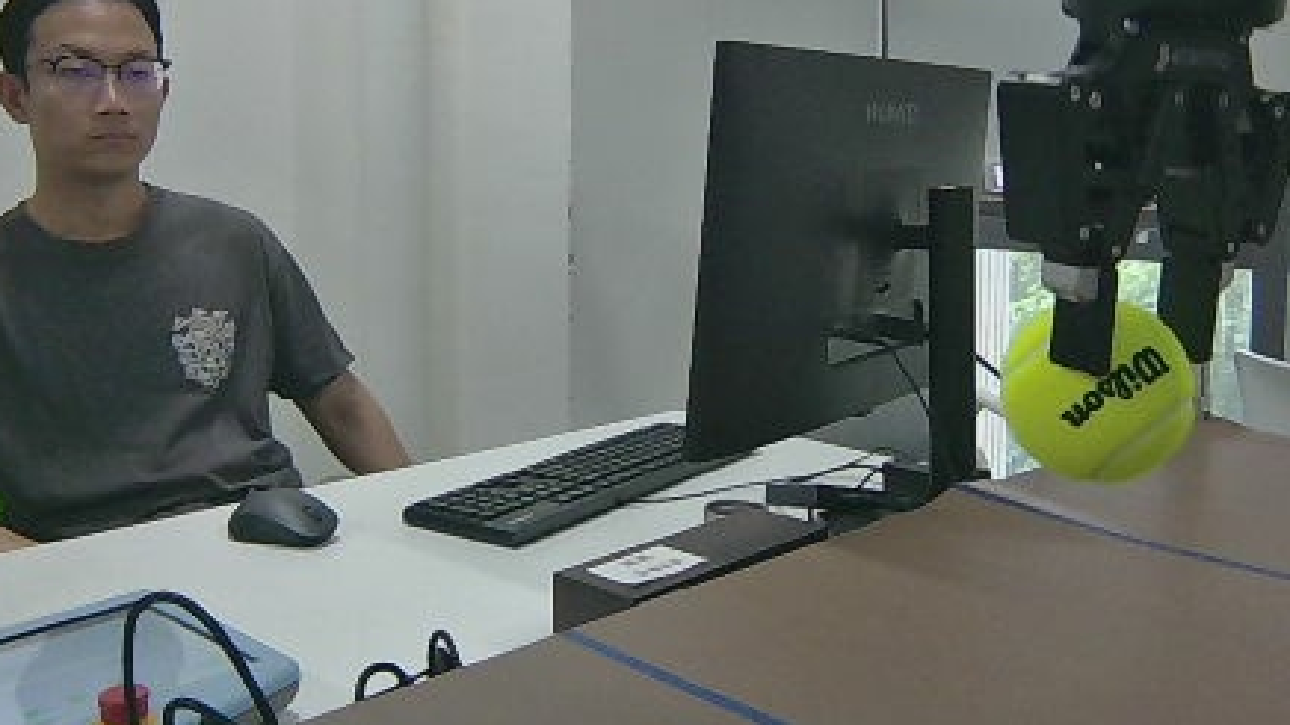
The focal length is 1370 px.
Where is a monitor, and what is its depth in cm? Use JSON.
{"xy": [844, 161], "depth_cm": 115.4}
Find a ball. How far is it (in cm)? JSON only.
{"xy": [1108, 427], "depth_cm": 46.5}
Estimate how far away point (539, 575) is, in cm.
116.0
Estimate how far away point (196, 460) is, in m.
1.642
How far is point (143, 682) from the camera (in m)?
0.880
